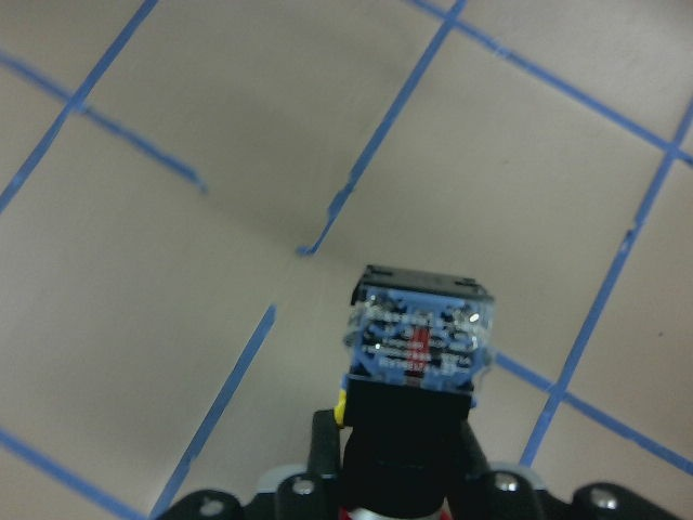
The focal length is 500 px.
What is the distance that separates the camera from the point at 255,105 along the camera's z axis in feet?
1.452

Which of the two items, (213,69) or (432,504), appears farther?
(213,69)

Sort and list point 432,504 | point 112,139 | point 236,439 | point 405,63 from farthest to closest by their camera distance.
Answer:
point 405,63, point 112,139, point 236,439, point 432,504

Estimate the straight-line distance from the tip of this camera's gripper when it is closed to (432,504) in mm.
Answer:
29

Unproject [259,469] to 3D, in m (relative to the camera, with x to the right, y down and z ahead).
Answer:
(-0.071, 0.163, 0.393)

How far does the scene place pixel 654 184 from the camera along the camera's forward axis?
0.456 m

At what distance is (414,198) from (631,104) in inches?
9.00

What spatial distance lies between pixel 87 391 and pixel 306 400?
6.80 inches

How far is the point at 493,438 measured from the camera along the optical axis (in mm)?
410

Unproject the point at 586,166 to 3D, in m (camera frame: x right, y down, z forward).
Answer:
(0.215, -0.087, 0.455)

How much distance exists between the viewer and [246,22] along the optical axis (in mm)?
454

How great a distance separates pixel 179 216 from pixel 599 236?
0.365 metres

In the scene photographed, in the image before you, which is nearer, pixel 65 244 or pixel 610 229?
pixel 65 244

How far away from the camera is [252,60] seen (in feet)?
1.474

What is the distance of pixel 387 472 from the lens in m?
0.135

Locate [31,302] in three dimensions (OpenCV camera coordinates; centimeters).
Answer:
(-25.5, 3.3, 40.2)

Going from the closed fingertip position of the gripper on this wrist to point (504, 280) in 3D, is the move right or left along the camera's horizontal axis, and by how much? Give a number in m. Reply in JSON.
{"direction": "right", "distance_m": 0.121}

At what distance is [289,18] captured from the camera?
1.503ft

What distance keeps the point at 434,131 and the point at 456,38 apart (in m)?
0.095

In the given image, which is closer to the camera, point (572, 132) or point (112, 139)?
point (112, 139)

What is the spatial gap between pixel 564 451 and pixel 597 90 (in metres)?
0.325

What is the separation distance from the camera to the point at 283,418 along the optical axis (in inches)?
15.78

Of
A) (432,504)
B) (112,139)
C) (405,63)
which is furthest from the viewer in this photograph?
(405,63)

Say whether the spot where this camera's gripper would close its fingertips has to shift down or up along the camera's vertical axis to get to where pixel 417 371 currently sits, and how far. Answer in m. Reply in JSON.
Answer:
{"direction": "up", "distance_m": 0.028}

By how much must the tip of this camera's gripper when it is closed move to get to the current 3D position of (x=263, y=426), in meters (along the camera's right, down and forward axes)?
(-0.081, 0.073, 0.239)

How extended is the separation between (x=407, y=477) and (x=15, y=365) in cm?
38.0

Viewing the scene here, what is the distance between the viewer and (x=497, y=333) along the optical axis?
1.392ft
